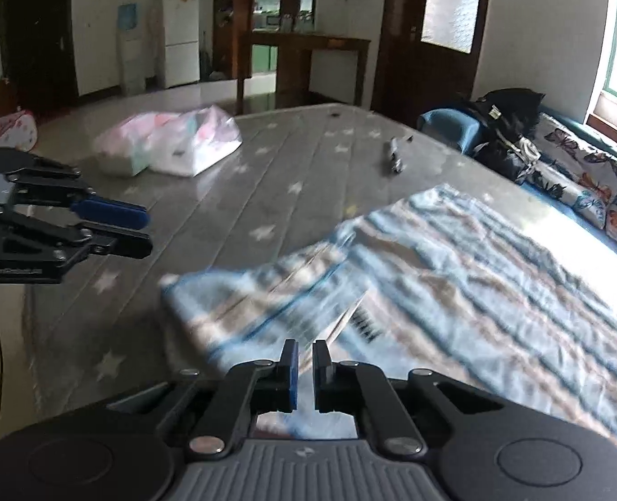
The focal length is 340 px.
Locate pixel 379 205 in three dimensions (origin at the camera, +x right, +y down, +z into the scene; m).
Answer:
(0.085, -0.053, 0.389)

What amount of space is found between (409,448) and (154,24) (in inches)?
200.96

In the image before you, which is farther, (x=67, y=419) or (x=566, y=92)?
(x=566, y=92)

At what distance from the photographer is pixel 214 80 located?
13.766 ft

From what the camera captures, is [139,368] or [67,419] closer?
[67,419]

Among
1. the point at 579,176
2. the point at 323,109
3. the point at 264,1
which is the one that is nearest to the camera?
the point at 323,109

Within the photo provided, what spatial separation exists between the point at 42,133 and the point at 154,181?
3783 mm

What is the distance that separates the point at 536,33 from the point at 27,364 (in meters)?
2.405

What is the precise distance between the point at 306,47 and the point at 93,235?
2591mm

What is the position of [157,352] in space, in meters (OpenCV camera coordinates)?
(-0.108, 0.072, 0.212)

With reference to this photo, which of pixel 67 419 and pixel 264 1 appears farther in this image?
pixel 264 1

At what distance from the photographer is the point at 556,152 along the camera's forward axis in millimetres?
1349

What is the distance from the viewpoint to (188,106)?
3.098 meters

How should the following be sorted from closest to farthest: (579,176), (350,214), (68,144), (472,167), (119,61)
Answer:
(350,214), (472,167), (579,176), (68,144), (119,61)

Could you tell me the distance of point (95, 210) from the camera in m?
0.201

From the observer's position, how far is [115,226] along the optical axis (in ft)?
0.638

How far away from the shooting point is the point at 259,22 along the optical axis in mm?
4141

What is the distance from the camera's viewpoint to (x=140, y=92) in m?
3.805

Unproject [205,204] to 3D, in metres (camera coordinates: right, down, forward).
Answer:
(-0.117, -0.053, 0.363)

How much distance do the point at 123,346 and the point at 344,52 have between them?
3002mm

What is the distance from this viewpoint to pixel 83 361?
19.5 cm

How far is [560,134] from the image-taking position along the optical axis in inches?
52.45

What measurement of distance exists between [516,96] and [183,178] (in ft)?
6.255
